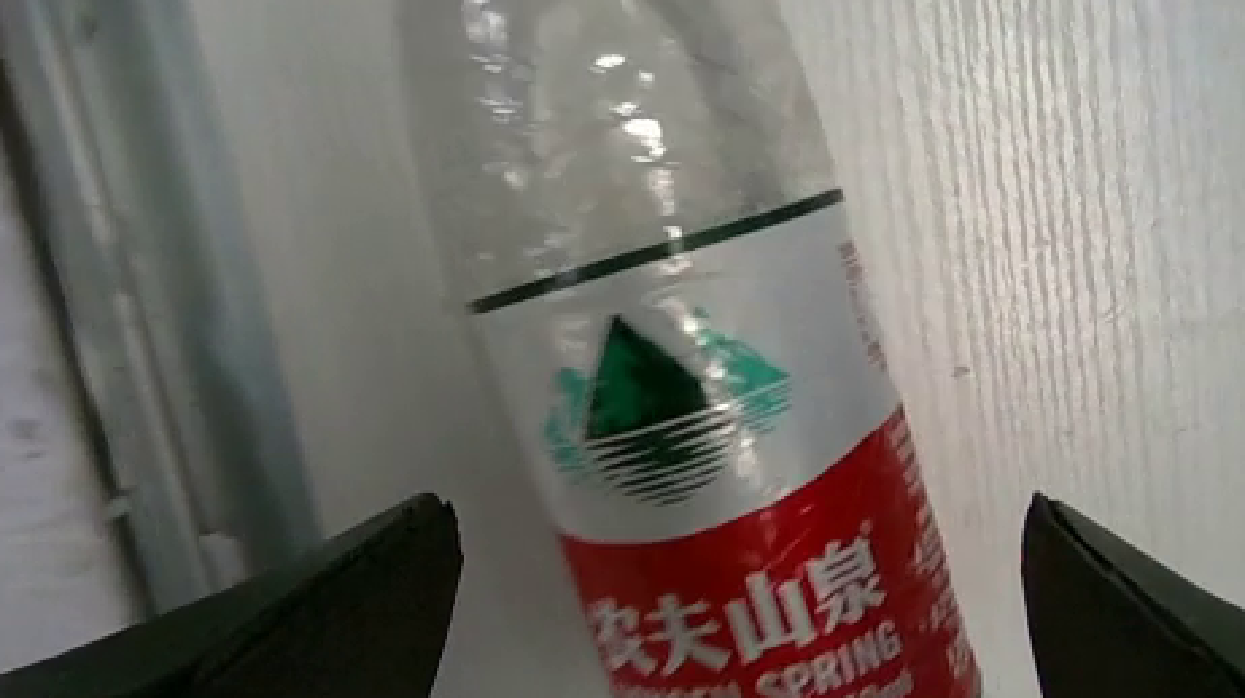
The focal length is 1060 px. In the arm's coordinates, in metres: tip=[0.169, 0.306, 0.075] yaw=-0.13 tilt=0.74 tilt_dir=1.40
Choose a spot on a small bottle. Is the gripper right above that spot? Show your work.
Small bottle: at (658, 278)
Going straight down, the gripper lands at: (737, 521)
Gap right in the image: about -0.010 m
Gap up in the image: about 0.034 m
Image right, in the arm's axes = (cos(yaw), sin(yaw)) = (cos(-0.13), sin(-0.13)) = (0.992, -0.130)
Image up, in the arm's axes = (-sin(yaw), cos(yaw)) = (0.130, 0.992)
Move = gap right * image right + gap up * image up = -0.010 * (0.992, -0.130) + 0.034 * (0.130, 0.992) = (-0.005, 0.035) m
New position = tip + move = (0.169, 0.306) + (-0.005, 0.035) = (0.164, 0.341) m
Distance to move = sqrt((-0.005)^2 + 0.035^2) = 0.035 m
Lined up (within 0.02 m)? 0.035 >= 0.02, so no
